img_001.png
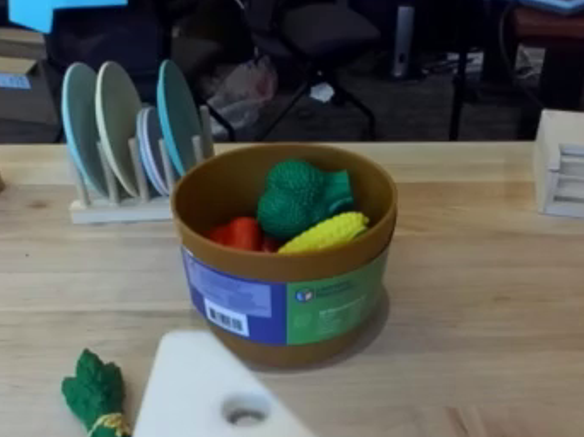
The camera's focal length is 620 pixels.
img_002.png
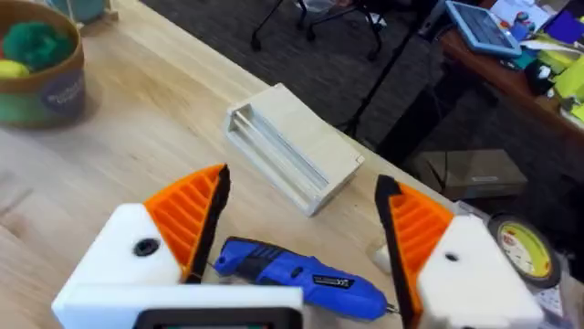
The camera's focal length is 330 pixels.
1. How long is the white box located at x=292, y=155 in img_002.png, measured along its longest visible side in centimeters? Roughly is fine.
19 cm
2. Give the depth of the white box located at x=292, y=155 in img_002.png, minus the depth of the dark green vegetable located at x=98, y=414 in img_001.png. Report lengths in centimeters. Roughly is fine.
13 cm
